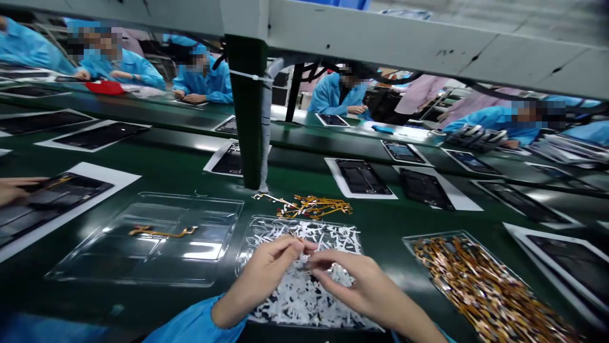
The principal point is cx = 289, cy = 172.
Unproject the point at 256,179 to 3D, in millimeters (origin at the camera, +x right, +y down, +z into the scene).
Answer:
(-88, 25, 401)

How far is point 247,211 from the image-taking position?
402 millimetres

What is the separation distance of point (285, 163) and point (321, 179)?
6.60 inches

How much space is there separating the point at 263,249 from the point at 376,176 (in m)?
0.58

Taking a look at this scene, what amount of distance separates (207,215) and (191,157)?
1.069 ft

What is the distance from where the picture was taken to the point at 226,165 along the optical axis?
54.9cm

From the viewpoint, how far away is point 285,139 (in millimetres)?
1021

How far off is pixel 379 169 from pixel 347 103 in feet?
3.14

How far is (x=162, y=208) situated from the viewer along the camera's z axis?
38.6cm

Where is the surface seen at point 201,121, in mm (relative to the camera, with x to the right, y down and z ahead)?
(-457, -348, 773)

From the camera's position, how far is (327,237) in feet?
1.20

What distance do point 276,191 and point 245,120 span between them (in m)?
0.30

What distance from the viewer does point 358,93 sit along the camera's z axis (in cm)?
121.5

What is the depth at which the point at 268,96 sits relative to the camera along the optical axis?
229 millimetres

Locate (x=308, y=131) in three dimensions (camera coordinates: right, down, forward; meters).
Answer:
(0.131, -0.345, 0.960)

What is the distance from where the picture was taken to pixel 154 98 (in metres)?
1.00

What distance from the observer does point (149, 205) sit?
38.6 centimetres
